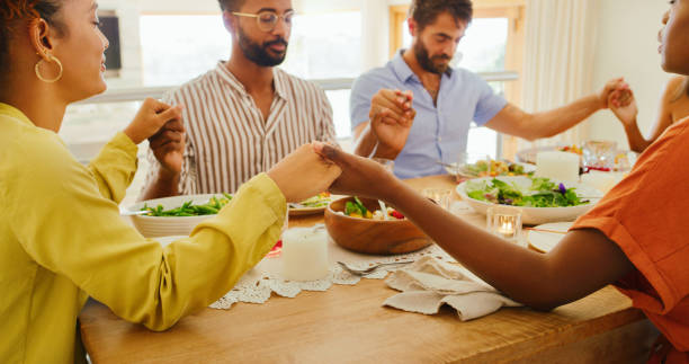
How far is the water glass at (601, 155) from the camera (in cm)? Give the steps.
Edge pixels: (581, 155), (616, 155)
Real span ≈ 13.7 cm
Span in pixels = 616 − 581 = 35 px
Focal length ≈ 560 px
Depth = focal length × real span ÷ span in pixels = 560 × 13.7 ÷ 35 = 219.2 cm
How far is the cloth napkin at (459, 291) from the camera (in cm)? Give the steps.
Edge pixels: (386, 283), (519, 304)
Real span ≈ 26.0 cm
Span in pixels = √((519 − 386)² + (304 − 283)²) = 135 px
Depth = focal length × real span ÷ span in pixels = 560 × 26.0 ÷ 135 = 107.9 cm
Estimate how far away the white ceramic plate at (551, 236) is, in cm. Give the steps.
Edge pixels: (527, 231), (571, 226)
Real span ≈ 10.9 cm
Span in pixels = √((571 − 527)² + (231 − 226)²) = 44 px
Depth = focal length × real span ÷ span in pixels = 560 × 10.9 ÷ 44 = 138.7 cm
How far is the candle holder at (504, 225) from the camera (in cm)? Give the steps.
Edge pixels: (512, 208), (512, 242)
Real span ≈ 8.4 cm
Span in pixels = 242 − 208 = 34 px
Depth = focal length × real span ÷ span in pixels = 560 × 8.4 ÷ 34 = 138.4 cm
